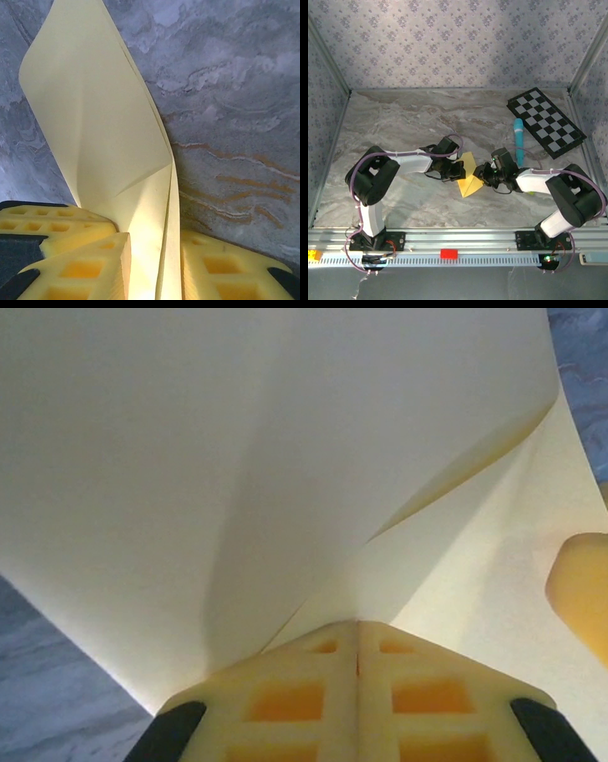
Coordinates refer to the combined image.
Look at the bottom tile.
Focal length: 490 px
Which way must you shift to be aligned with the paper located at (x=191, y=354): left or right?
left
